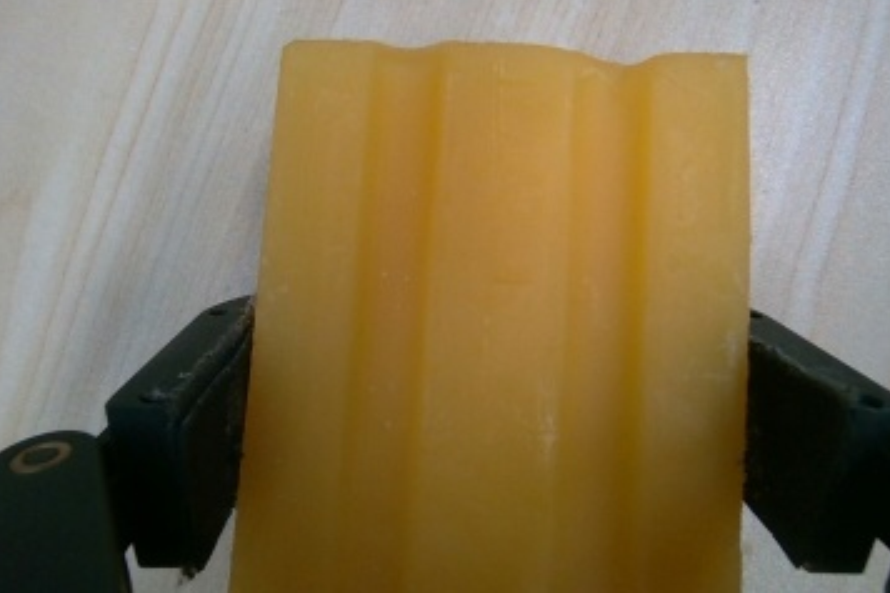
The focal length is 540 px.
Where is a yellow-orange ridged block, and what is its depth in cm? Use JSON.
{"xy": [496, 319], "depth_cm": 7.9}
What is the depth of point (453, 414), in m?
0.069
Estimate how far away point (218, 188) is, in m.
0.114
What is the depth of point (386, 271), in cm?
8.1
